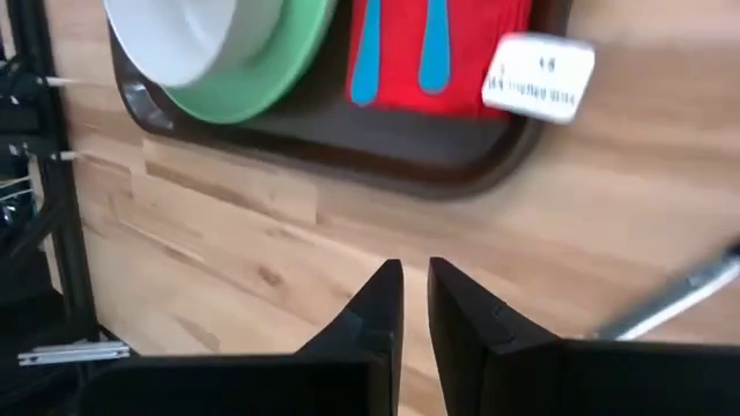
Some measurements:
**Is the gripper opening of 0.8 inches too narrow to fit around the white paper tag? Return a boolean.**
true

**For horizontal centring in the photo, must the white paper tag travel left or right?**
left

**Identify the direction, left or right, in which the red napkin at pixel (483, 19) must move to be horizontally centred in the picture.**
left

